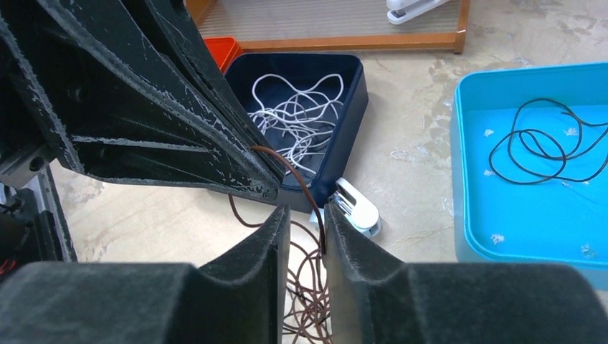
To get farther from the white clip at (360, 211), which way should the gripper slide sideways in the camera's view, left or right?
Left.
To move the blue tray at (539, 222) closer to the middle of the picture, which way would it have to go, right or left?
Left.
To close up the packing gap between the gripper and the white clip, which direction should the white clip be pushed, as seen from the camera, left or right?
Left.
